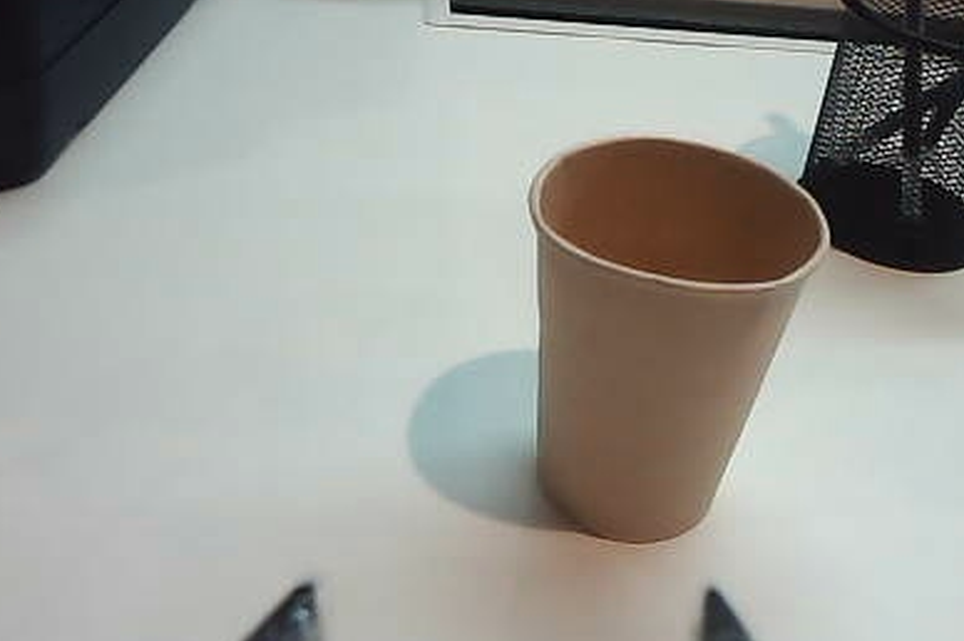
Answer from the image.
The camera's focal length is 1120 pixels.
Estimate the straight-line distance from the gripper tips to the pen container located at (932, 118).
35.7 cm, roughly.
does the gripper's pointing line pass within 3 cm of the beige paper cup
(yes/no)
No.
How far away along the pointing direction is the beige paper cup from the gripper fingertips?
That'd be 14.9 cm.
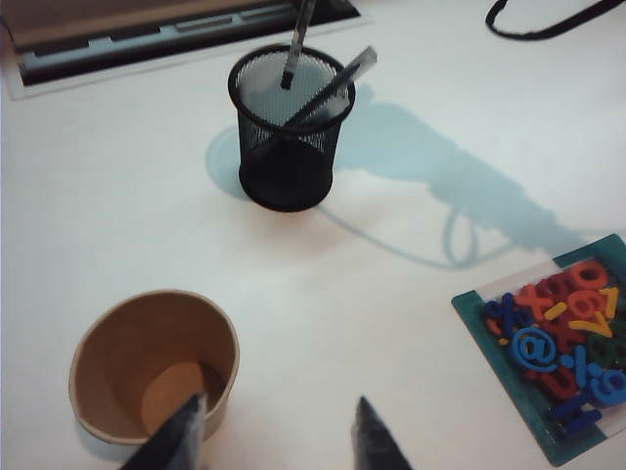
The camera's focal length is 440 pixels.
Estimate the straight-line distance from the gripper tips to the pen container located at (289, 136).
23.1 cm, roughly.
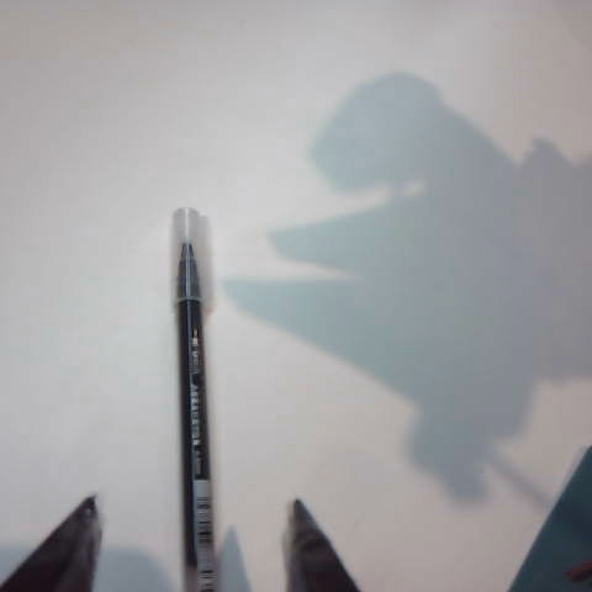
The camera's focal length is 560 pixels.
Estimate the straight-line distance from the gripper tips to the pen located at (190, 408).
6.3 cm, roughly.
